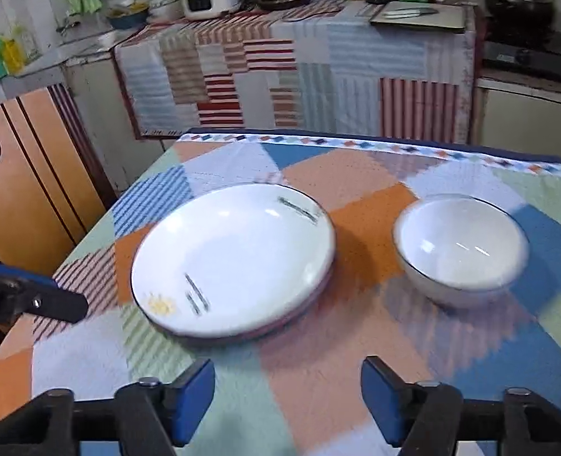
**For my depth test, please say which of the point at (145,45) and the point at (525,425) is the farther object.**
The point at (145,45).

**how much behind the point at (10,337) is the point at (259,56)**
89.8 cm.

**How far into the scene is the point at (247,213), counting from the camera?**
46.3 cm.

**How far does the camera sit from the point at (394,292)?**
38.3 cm.

